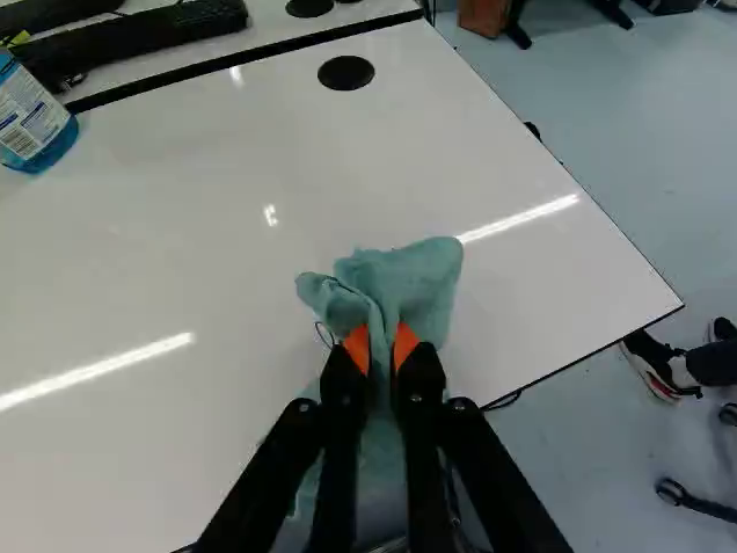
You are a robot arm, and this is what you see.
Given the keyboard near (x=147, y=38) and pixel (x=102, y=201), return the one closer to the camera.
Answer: Pixel (x=102, y=201).
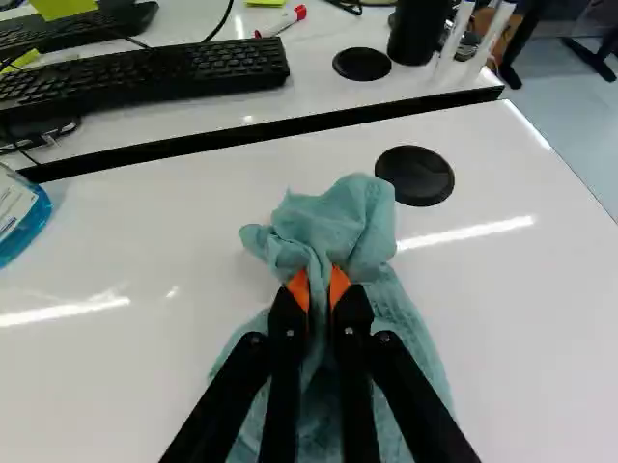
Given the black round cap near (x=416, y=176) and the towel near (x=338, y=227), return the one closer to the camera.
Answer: The towel.
